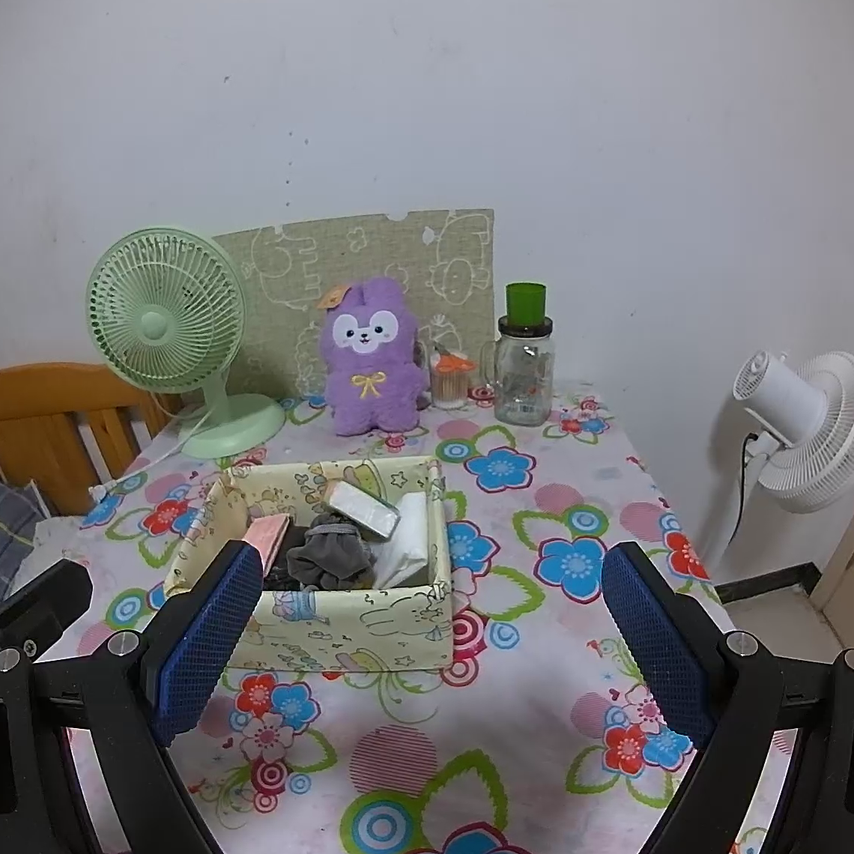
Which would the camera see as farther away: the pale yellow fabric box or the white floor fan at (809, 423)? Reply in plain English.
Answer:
The white floor fan is more distant.
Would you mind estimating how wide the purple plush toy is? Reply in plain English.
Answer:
Just about 12.2 centimeters.
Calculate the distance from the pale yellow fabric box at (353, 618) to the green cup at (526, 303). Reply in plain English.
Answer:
~43.1 centimeters
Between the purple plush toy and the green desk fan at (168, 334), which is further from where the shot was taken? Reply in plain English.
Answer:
Probably the purple plush toy.
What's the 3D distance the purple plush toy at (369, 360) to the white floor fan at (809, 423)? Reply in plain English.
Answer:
Just about 69.2 centimeters.
